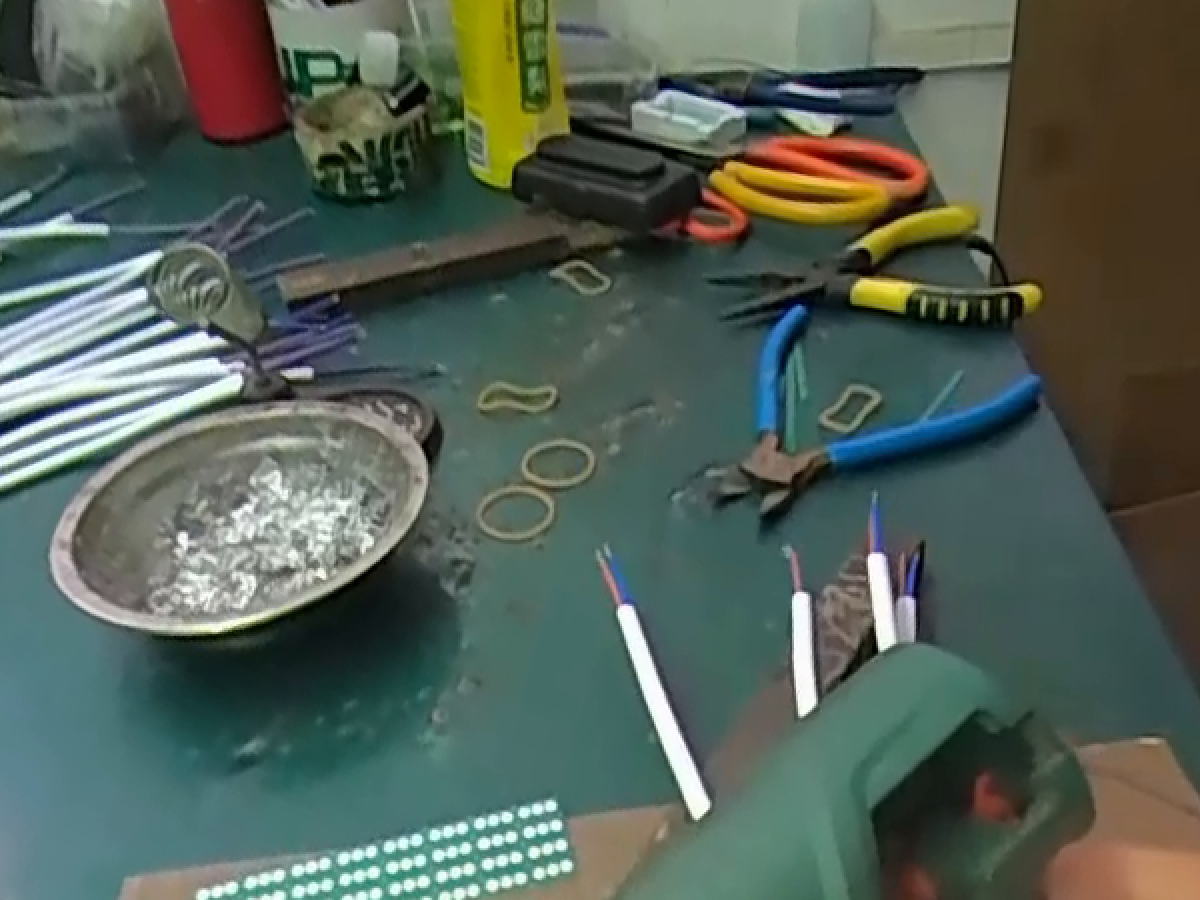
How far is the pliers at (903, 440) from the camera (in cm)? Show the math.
Edges: (770, 331), (1034, 409)
Actual size across the line of sight: about 11.4 cm
Size in pixels = sqrt((1034 - 770)^2 + (409 - 331)^2) = 275 px
Focal length: about 1190 px
Distance from the camera = focal length * actual size / size in pixels = 1190 * 11.4 / 275 = 49.3 cm
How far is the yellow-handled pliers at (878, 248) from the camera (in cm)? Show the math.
Edges: (710, 281), (1037, 283)
Actual size across the line of sight: about 16.0 cm
Size in pixels = sqrt((1037 - 710)^2 + (283 - 281)^2) = 327 px
Distance from the camera = focal length * actual size / size in pixels = 1190 * 16.0 / 327 = 58.2 cm
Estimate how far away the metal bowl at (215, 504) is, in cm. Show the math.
Edges: (52, 578), (426, 454)
Actual size across the line of sight: about 14.5 cm
Size in pixels = sqrt((426 - 52)^2 + (578 - 454)^2) = 394 px
Distance from the camera = focal length * actual size / size in pixels = 1190 * 14.5 / 394 = 43.8 cm
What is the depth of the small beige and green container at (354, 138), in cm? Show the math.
Edges: (293, 132), (432, 132)
Actual size across the line of sight: about 8.1 cm
Size in pixels = 432 - 293 = 139 px
Distance from the camera = focal length * actual size / size in pixels = 1190 * 8.1 / 139 = 69.3 cm
